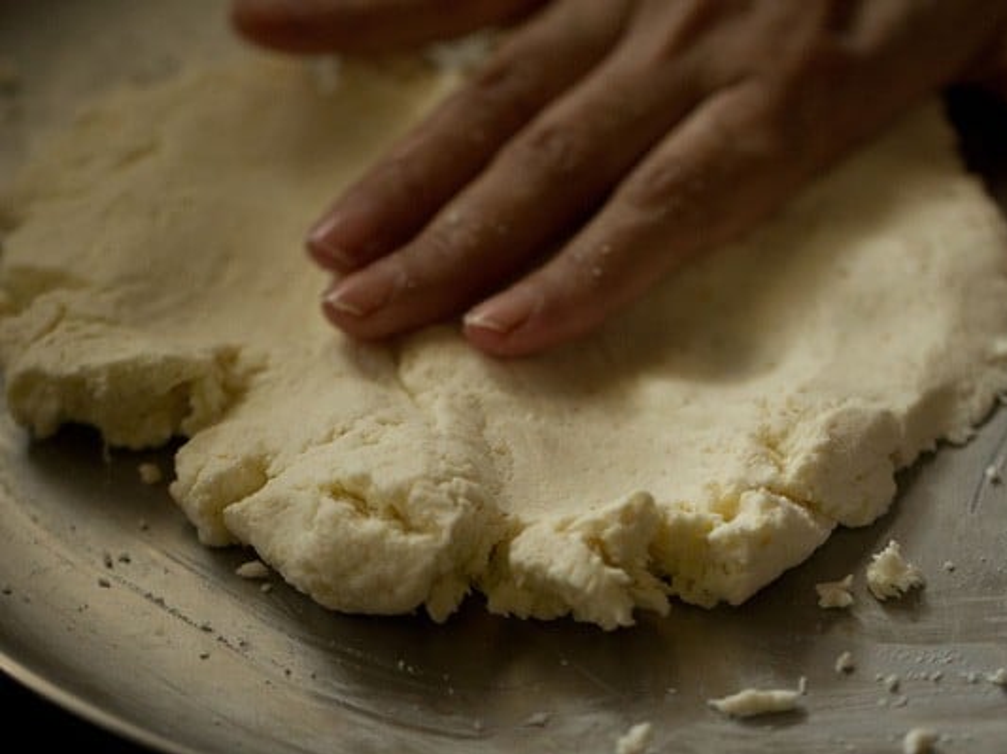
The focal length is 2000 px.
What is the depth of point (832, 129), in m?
0.49
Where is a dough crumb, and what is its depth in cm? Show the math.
Pixel: (756, 702)
Opposite edges: (711, 705), (798, 700)
Size in the image = √((798 - 711)² + (705 - 700)²) = 87 px
Real size ≈ 1.7 cm
Depth = focal length × real size / size in the image = 2000 × 1.7 / 87 = 39.1 cm
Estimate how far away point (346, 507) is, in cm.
40.3
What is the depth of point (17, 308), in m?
0.46
